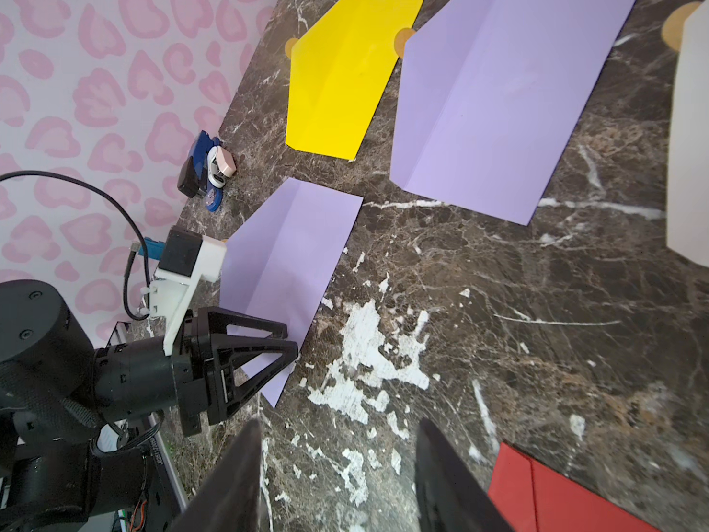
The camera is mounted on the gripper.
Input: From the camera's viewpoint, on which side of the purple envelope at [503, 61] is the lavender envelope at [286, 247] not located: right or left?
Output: right
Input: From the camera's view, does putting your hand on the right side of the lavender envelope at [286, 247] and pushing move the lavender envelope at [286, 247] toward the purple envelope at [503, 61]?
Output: no
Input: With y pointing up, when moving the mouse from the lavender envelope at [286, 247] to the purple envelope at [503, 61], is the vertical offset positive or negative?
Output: positive
